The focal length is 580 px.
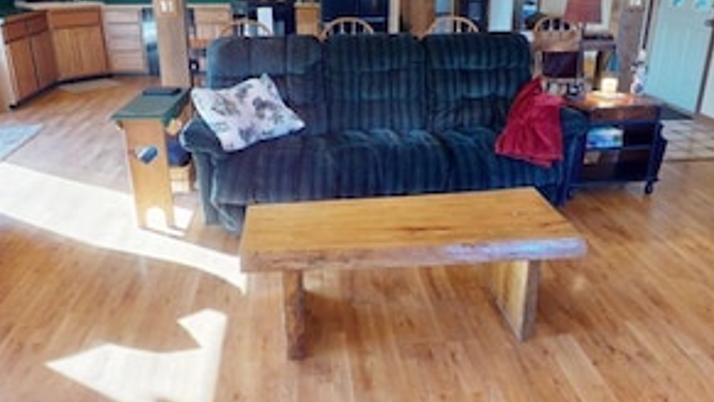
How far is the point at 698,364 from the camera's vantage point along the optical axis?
2257 millimetres

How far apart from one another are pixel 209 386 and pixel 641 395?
154cm

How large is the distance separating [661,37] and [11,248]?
576cm

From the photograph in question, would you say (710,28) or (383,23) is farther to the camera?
(383,23)

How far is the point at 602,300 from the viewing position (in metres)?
2.64

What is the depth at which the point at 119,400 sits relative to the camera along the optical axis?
2081mm

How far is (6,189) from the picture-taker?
3.77 metres

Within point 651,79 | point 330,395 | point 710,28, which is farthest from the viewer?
point 651,79

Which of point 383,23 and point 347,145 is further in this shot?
point 383,23

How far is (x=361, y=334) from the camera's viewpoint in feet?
7.96

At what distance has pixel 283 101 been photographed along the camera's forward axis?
3394 millimetres

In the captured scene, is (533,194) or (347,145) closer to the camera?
(533,194)

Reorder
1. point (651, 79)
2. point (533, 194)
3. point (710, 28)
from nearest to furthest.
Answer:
point (533, 194) → point (710, 28) → point (651, 79)

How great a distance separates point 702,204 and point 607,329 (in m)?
1.64

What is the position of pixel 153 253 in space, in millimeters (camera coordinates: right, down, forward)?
(-1057, 259, 3020)

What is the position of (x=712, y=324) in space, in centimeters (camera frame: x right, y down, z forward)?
(149, 51, 248)

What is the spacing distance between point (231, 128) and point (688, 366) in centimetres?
233

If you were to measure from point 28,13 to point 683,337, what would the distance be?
250 inches

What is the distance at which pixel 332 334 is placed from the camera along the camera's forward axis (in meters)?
2.43

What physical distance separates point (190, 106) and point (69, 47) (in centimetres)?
386

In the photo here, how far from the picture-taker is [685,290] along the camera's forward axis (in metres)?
2.71

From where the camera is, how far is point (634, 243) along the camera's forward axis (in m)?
3.12

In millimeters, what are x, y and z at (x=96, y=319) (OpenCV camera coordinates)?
(-1110, 495, 2504)
